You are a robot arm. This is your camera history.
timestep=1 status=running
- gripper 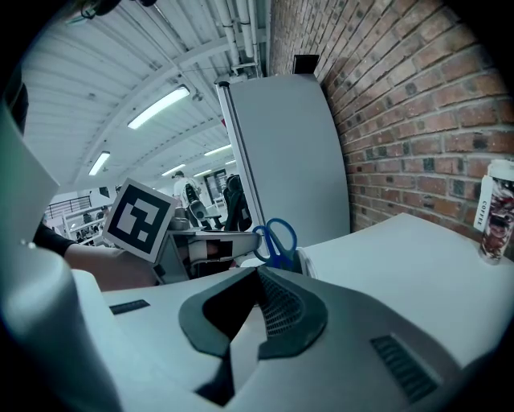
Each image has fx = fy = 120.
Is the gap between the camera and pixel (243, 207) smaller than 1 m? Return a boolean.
false
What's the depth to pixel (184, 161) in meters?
3.52
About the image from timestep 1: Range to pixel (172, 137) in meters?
2.74
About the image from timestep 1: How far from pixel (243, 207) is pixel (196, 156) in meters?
3.06
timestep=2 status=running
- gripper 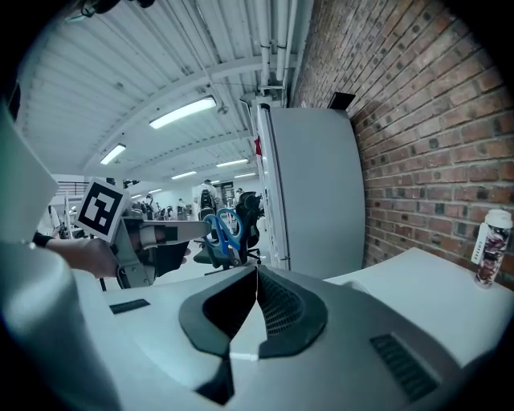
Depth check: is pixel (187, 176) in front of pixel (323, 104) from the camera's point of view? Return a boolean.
false
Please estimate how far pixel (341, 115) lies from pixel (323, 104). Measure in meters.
0.49
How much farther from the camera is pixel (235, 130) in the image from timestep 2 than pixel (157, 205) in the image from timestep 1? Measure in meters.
2.74
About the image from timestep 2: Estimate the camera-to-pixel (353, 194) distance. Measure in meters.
0.56
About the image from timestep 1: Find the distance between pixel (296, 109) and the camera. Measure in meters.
0.49
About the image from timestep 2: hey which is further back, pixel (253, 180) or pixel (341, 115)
pixel (253, 180)
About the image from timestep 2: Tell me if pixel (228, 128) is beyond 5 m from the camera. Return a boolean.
false
